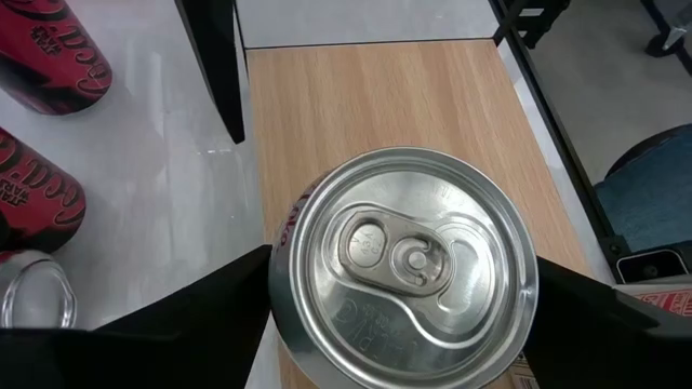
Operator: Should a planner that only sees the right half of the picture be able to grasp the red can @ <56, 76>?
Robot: no
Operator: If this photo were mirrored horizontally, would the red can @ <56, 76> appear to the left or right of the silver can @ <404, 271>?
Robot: right
